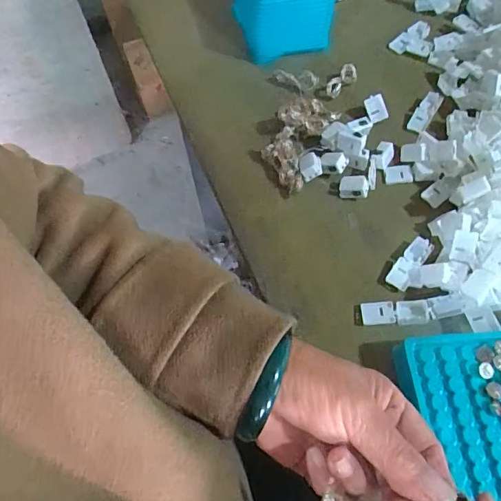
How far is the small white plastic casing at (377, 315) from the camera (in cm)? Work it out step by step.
Edge pixels: (360, 315), (395, 312)
Physical size ~ 3.0 cm
Size in the image = sqrt((395 - 360)**2 + (315 - 312)**2) = 35 px
Focal length ~ 440 px
Depth = focal length * physical size / size in the image = 440 * 3.0 / 35 = 37.7 cm
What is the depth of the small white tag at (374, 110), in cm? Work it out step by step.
Edge pixels: (371, 95), (379, 122)
Physical size ~ 3.0 cm
Size in the image = sqrt((379 - 371)**2 + (122 - 95)**2) = 28 px
Depth = focal length * physical size / size in the image = 440 * 3.0 / 28 = 47.1 cm
